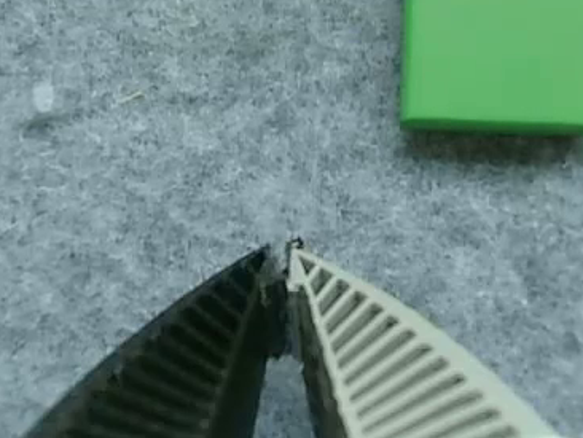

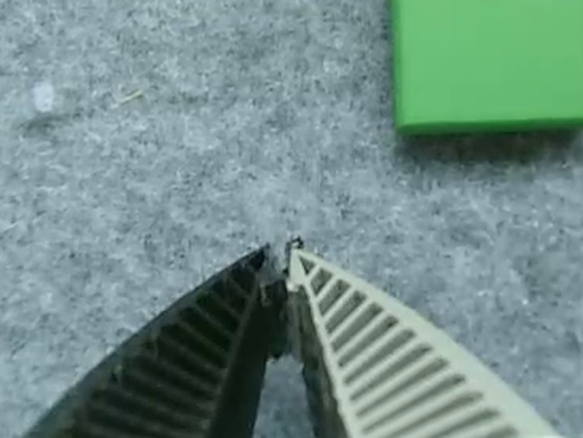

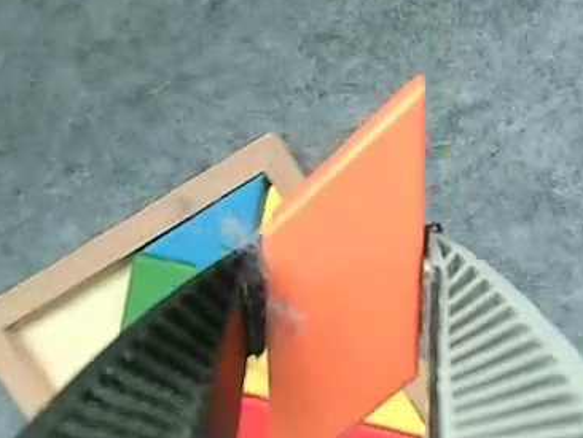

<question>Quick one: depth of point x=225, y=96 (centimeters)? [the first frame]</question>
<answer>Approx. 13.6 cm.</answer>
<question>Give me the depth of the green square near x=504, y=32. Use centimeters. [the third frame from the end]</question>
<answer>Approx. 12.0 cm.</answer>
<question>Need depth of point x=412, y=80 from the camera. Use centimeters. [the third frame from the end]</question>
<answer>Approx. 12.2 cm.</answer>
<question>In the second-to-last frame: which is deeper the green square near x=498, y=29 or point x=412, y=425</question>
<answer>The green square near x=498, y=29.</answer>
